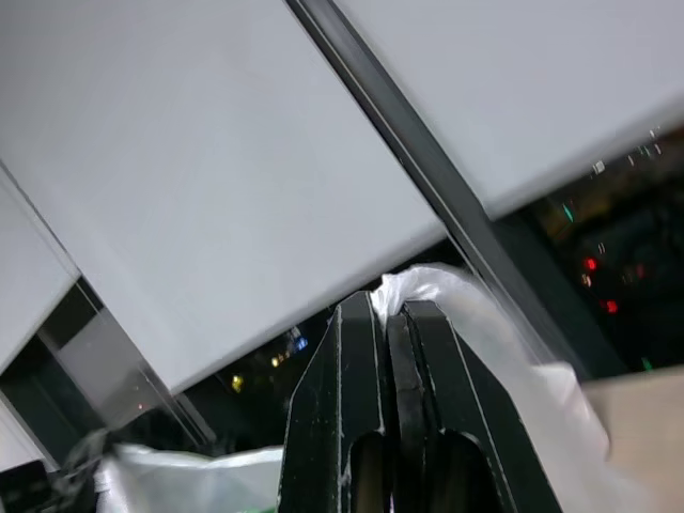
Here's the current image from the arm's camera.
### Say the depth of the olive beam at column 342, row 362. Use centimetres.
I can't answer that: there isn't an olive beam in the photo.

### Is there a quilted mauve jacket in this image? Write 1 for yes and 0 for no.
0

